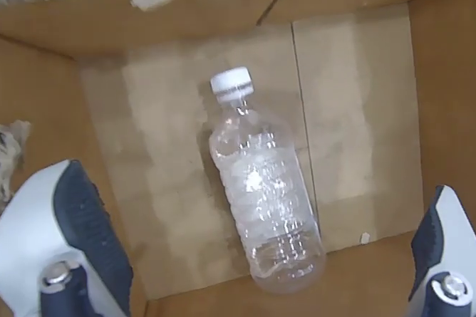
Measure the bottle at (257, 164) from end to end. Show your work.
Actual size ≈ 18.6 cm
Endpoints: (226, 70), (299, 289)
Size in pixels = sqrt((299 - 226)^2 + (289 - 70)^2) = 231 px
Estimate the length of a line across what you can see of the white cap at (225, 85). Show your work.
Actual size ≈ 3.0 cm
Endpoints: (212, 90), (250, 78)
Size in pixels = sqrt((250 - 212)^2 + (90 - 78)^2) = 40 px
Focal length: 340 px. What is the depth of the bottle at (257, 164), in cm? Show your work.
Depth = focal length * actual size / size in pixels = 340 * 18.6 / 231 = 27.4 cm
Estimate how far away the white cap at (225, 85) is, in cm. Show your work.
Depth = focal length * actual size / size in pixels = 340 * 3.0 / 40 = 25.5 cm
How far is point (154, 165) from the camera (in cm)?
29.4
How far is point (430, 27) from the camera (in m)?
0.286
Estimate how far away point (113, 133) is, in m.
0.282
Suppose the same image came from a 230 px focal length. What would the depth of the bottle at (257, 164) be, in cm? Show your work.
Depth = focal length * actual size / size in pixels = 230 * 18.6 / 231 = 18.5 cm
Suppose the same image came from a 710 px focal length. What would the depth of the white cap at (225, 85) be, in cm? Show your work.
Depth = focal length * actual size / size in pixels = 710 * 3.0 / 40 = 53.2 cm
